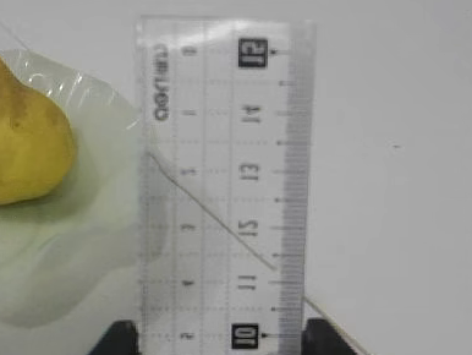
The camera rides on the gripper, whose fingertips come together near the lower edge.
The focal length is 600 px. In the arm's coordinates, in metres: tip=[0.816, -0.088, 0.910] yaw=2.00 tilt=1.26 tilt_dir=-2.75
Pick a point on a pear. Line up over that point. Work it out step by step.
Pear: at (5, 142)
Going straight down, the gripper lands at: (215, 338)
Offset right in the image ≈ -0.097 m
Offset up in the image ≈ 0.193 m
Image right, in the arm's axes = (cos(yaw), sin(yaw)) = (cos(2.00), sin(2.00)) = (-0.416, 0.909)
Image up, in the arm's axes = (-sin(yaw), cos(yaw)) = (-0.909, -0.416)
Move = offset right · image right + offset up · image up = -0.097 · (-0.416, 0.909) + 0.193 · (-0.909, -0.416) = (-0.135, -0.168) m
Goal = tip + move = (0.816, -0.088) + (-0.135, -0.168) = (0.681, -0.256) m
Distance to move = √((-0.135)² + (-0.168)²) = 0.216 m
Lined up before moving (within 0.02 m)? 0.216 ≥ 0.02, so no
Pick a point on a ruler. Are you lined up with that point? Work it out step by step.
Ruler: at (225, 85)
Going straight down, the gripper lands at: (215, 338)
Offset right in the image ≈ -0.005 m
Offset up in the image ≈ 0.019 m
Image right, in the arm's axes = (cos(yaw), sin(yaw)) = (cos(2.00), sin(2.00)) = (-0.416, 0.909)
Image up, in the arm's axes = (-sin(yaw), cos(yaw)) = (-0.909, -0.416)
Move = offset right · image right + offset up · image up = -0.005 · (-0.416, 0.909) + 0.019 · (-0.909, -0.416) = (-0.015, -0.012) m
Goal = tip + move = (0.816, -0.088) + (-0.015, -0.012) = (0.801, -0.100) m
Distance to move = √((-0.015)² + (-0.012)²) = 0.019 m
Lined up (within 0.02 m)? 0.019 < 0.02, so yes
